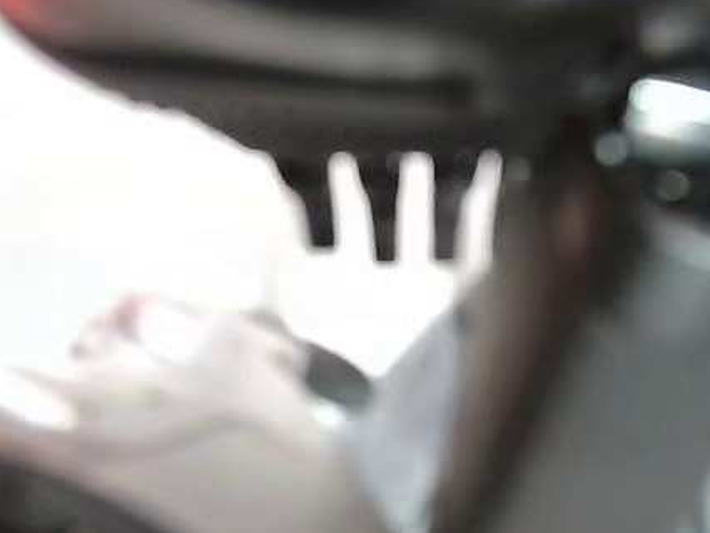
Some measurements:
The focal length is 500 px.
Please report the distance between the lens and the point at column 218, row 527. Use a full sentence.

By my estimate, the point at column 218, row 527 is 0.070 m from the camera.

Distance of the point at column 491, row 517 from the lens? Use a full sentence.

By my estimate, the point at column 491, row 517 is 0.073 m from the camera.

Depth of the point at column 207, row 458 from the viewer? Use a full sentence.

The point at column 207, row 458 appears at a camera distance of 0.083 m.

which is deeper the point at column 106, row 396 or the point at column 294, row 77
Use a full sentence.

Ranking the point at column 106, row 396 and the point at column 294, row 77 by depth, the farther comes out as the point at column 106, row 396.

